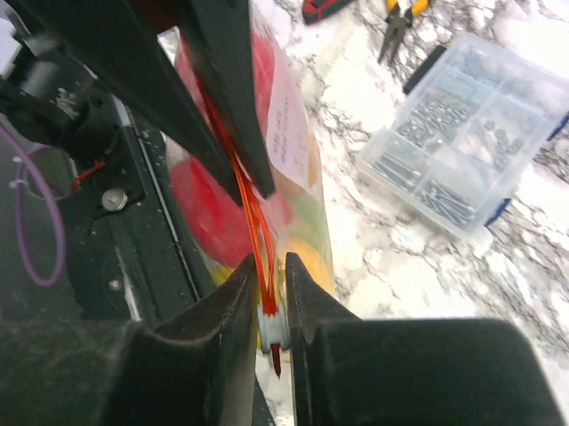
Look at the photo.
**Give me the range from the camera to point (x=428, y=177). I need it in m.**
0.368 m

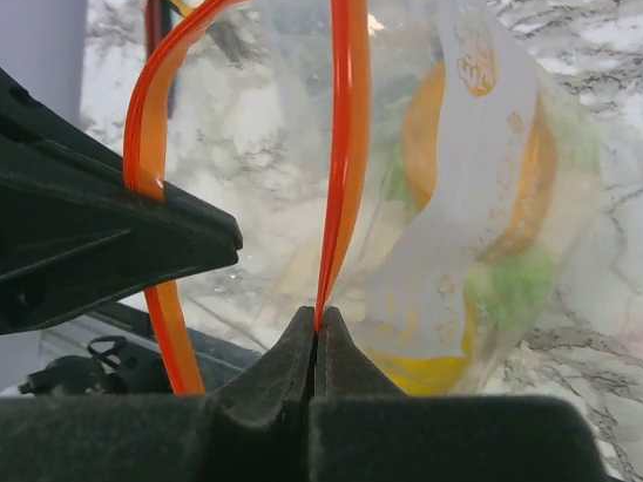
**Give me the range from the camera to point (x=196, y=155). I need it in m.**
0.518 m

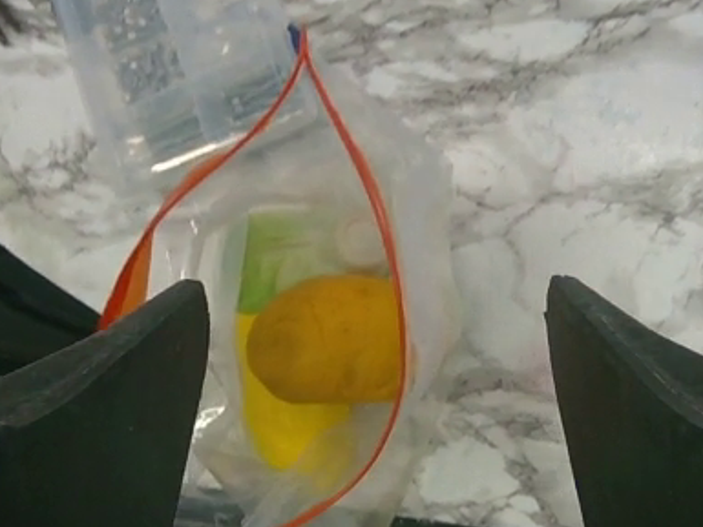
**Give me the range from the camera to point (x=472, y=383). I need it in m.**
0.428 m

